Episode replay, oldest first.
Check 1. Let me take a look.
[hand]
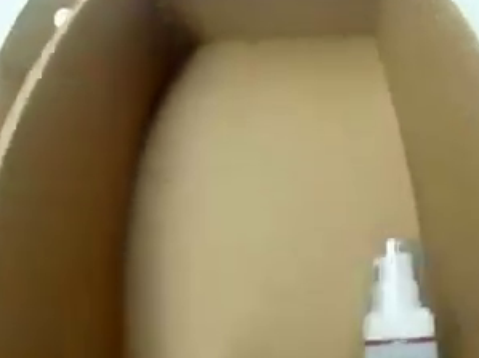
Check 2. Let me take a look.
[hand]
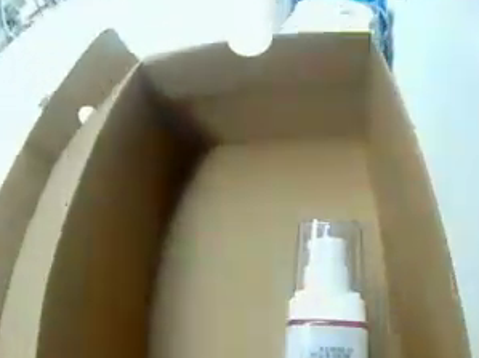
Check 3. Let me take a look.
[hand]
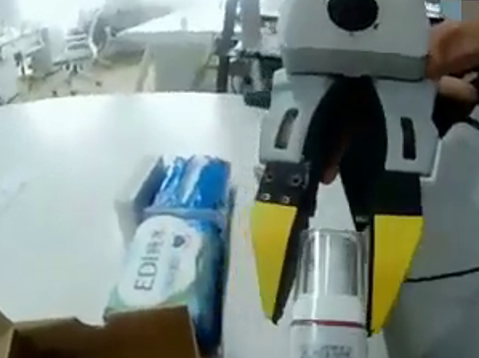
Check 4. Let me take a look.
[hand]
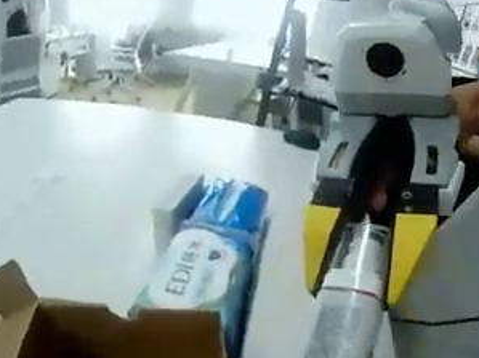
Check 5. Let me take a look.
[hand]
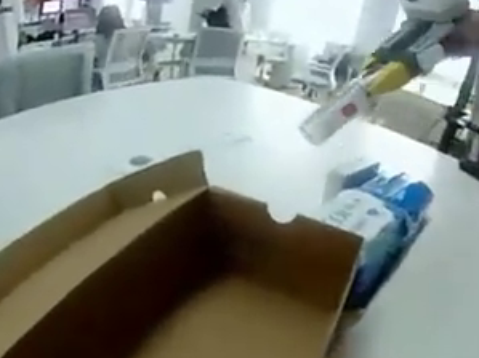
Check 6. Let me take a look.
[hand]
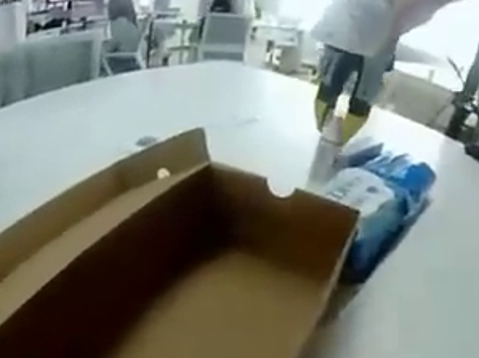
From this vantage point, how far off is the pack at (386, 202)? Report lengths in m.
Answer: 0.337 m
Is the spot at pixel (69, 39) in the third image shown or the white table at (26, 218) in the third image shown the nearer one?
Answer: the white table at (26, 218) in the third image shown
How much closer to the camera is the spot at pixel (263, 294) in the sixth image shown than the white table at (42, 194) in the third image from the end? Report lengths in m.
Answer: 0.223 m
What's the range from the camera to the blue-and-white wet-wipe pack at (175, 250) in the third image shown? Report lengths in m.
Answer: 0.312 m
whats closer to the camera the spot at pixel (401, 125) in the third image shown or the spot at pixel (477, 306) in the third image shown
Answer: the spot at pixel (401, 125) in the third image shown
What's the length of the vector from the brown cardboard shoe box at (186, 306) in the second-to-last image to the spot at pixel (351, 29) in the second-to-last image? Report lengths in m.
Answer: 4.974 m
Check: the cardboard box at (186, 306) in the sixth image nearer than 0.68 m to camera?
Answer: yep
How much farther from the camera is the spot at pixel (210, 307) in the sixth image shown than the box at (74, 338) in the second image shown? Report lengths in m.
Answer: 0.151 m
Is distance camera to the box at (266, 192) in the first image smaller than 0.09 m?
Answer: nope
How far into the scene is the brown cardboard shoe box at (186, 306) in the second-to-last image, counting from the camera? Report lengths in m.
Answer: 0.291 m
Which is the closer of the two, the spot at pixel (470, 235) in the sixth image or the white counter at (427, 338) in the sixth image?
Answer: the white counter at (427, 338) in the sixth image
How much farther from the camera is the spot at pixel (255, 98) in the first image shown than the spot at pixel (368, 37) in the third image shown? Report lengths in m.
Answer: 0.051 m
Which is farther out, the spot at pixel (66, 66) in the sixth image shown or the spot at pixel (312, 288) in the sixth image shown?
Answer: the spot at pixel (66, 66) in the sixth image shown
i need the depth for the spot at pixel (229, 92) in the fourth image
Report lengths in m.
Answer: 2.313 m
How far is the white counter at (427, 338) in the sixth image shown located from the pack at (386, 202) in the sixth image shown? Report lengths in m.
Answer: 0.150 m
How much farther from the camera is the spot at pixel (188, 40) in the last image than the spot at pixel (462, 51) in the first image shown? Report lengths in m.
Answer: 4.000 m
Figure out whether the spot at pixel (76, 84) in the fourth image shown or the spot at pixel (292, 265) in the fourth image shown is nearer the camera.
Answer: the spot at pixel (292, 265) in the fourth image shown
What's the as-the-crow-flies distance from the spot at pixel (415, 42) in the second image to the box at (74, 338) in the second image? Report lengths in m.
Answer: 0.425 m
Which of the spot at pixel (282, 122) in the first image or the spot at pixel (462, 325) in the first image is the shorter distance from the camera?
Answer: the spot at pixel (462, 325) in the first image
